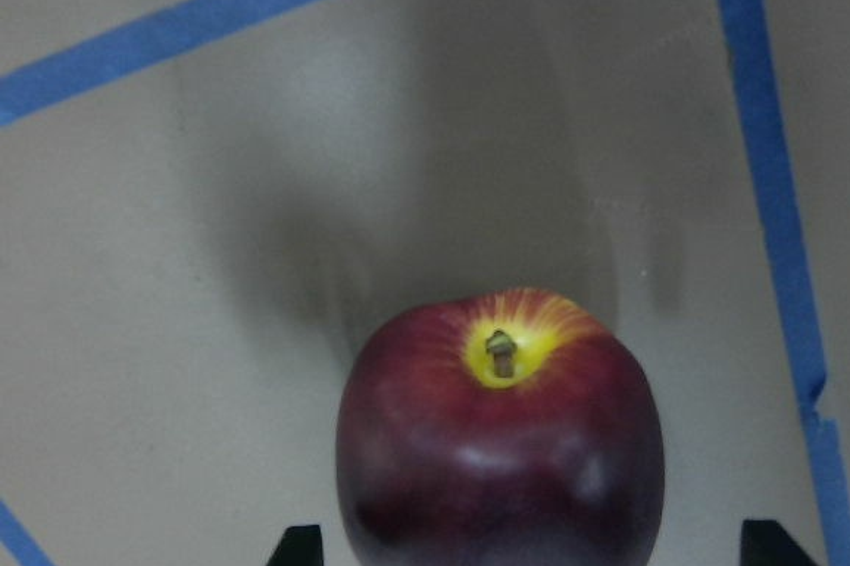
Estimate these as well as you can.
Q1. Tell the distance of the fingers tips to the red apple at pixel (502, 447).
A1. 42 millimeters.

